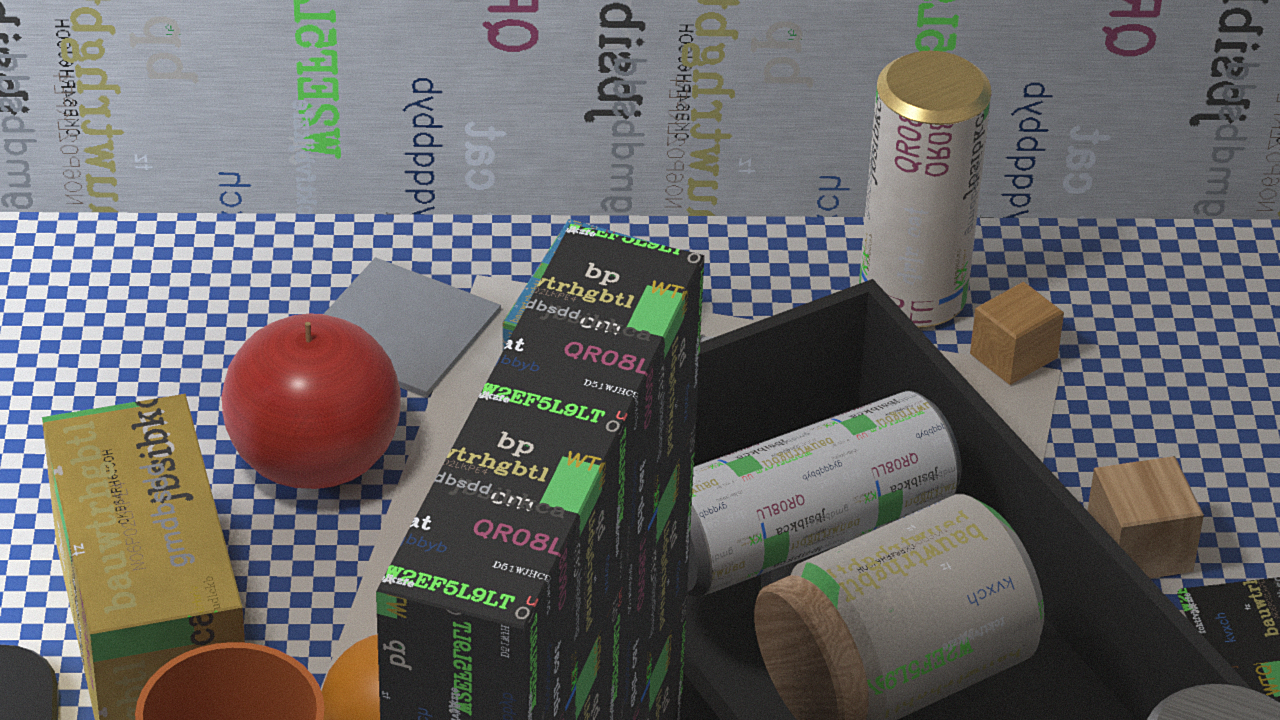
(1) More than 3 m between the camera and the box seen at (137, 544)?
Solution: No.
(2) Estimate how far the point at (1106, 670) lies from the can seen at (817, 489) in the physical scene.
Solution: Approximately 0.15 m.
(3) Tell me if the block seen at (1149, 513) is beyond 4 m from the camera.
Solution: No.
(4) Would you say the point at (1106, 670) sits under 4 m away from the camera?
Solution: Yes.
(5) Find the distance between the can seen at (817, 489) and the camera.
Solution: I'd estimate 1.56 m.
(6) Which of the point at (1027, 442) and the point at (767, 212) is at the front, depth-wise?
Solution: The point at (1027, 442) is nearer the lens.
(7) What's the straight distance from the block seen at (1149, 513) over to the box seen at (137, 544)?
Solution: Roughly 0.45 m in a straight line.
